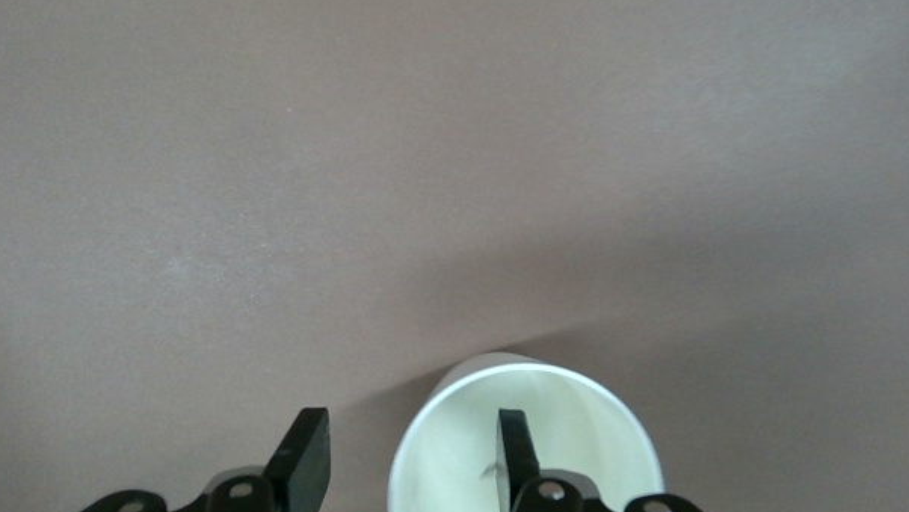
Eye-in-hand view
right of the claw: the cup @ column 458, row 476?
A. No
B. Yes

B

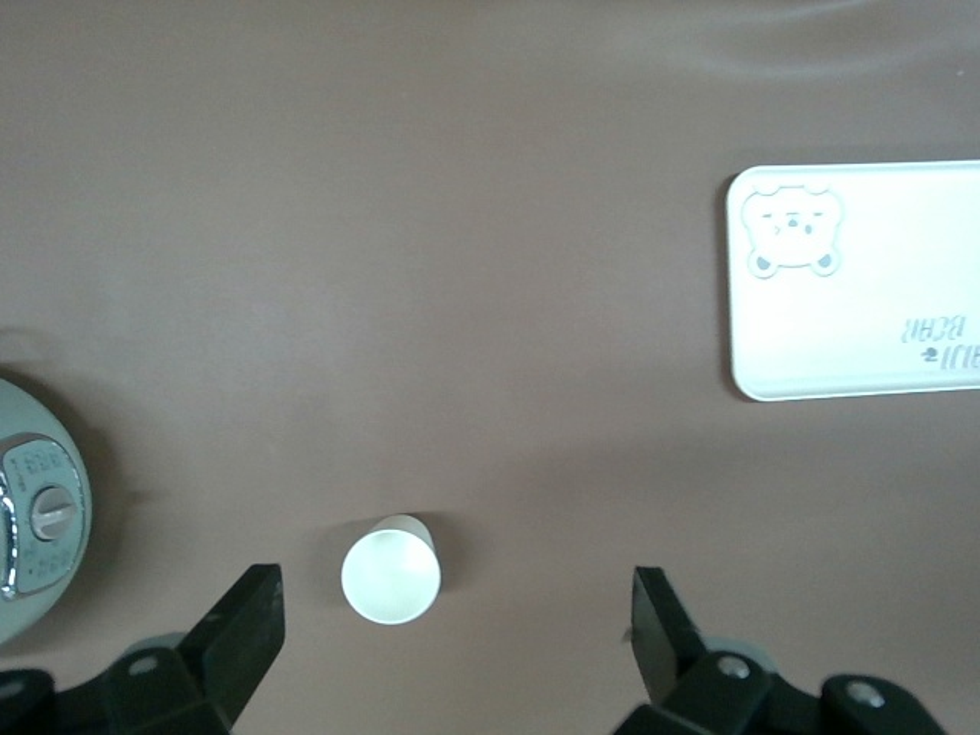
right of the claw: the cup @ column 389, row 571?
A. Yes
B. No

B

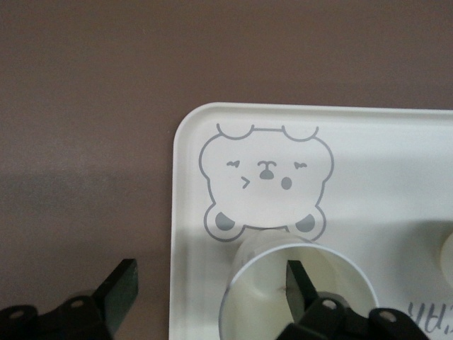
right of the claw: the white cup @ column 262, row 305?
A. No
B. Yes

B

